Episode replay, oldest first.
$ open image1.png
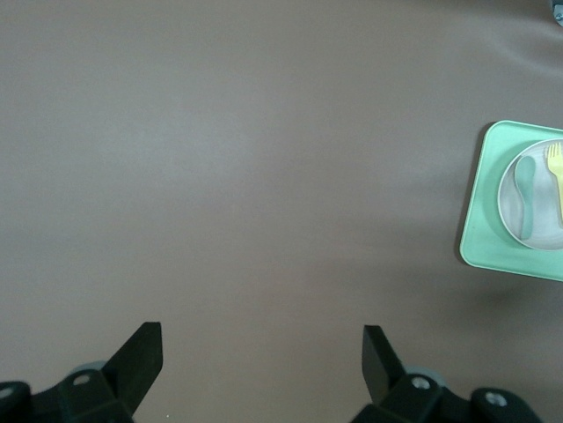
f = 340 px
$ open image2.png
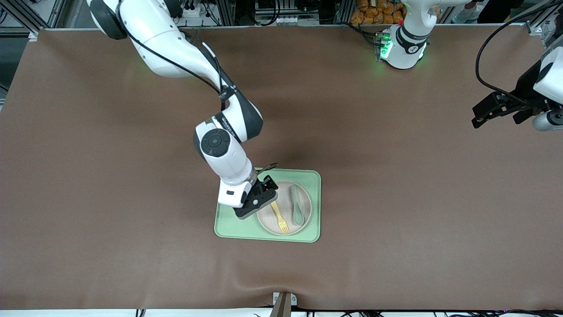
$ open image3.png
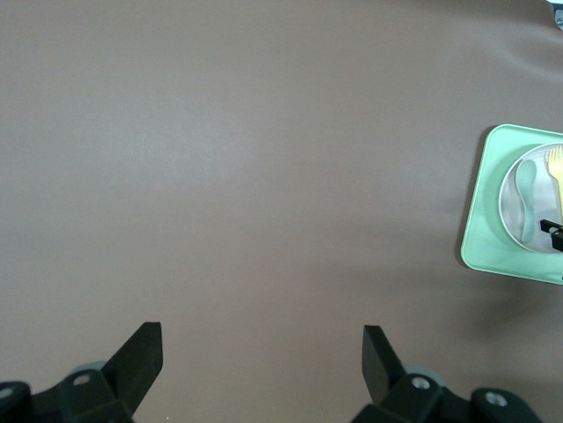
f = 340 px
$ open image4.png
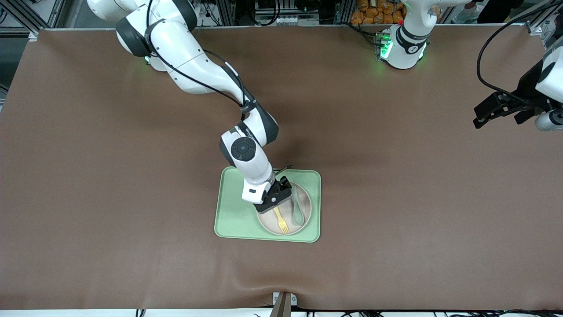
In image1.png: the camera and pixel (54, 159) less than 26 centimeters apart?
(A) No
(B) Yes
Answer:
(A)
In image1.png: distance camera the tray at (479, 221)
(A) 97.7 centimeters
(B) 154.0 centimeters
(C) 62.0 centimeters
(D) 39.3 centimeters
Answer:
(C)
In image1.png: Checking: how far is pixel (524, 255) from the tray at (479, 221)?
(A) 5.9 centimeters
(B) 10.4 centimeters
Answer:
(B)
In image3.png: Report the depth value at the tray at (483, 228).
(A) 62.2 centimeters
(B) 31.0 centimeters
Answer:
(A)
